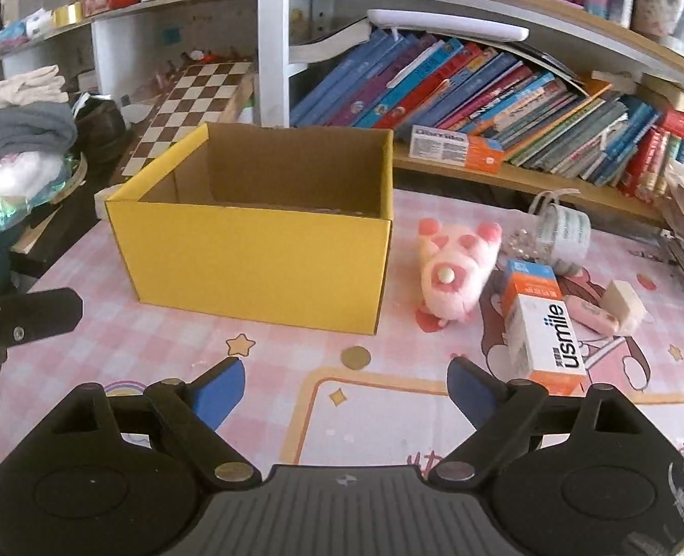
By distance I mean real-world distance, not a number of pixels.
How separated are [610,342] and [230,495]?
423 mm

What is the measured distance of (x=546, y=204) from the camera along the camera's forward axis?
415 mm

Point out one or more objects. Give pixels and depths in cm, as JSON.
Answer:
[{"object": "pink plush toy", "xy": [454, 272], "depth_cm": 31.9}, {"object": "tape roll", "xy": [565, 232], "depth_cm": 36.6}, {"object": "open yellow cardboard box", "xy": [255, 265], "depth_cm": 29.6}, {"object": "pale block", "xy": [623, 303], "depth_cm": 32.6}]

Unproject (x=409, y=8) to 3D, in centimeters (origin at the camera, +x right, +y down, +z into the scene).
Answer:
(13.1, -52.5, 58.8)

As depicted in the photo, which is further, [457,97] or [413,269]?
[457,97]

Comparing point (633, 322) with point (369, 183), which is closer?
point (633, 322)

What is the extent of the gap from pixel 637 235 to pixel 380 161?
55.5cm

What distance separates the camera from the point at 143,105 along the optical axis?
2.067ft

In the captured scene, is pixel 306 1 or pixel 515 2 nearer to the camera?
pixel 515 2

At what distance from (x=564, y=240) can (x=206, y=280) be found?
1.222ft

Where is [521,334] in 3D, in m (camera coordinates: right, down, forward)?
(0.156, 0.050, 0.298)

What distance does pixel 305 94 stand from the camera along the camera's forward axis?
0.59 metres

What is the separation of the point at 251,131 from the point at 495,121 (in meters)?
0.39

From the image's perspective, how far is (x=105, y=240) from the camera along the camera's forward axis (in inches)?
16.88

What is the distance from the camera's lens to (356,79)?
0.55m

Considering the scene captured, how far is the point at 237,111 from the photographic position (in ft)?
1.80

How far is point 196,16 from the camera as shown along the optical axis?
2.253 feet

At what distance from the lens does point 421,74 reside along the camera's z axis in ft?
1.72
